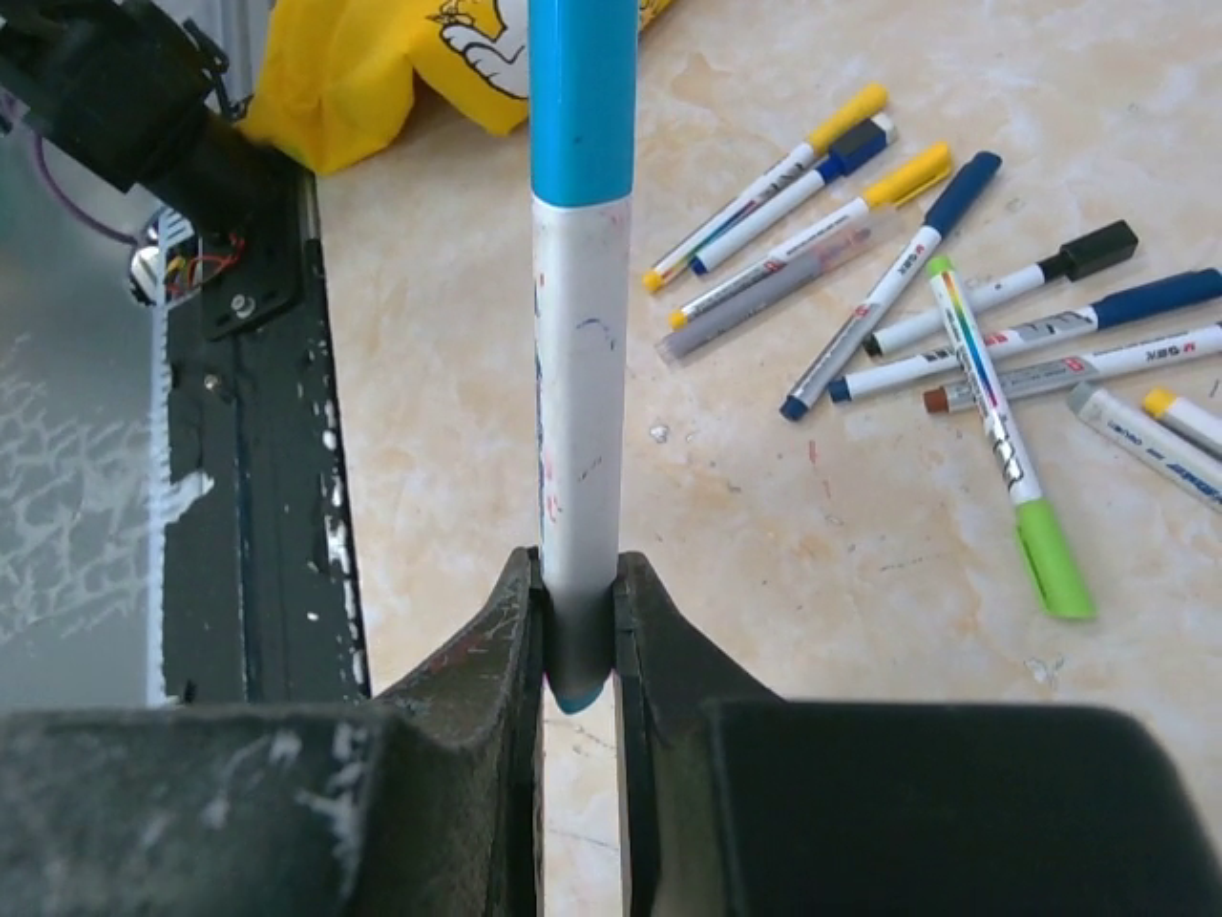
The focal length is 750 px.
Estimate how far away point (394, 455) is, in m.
0.385
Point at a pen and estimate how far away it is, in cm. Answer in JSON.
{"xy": [978, 172], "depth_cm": 31.1}
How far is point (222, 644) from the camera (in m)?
0.375
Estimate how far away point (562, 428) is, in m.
0.103
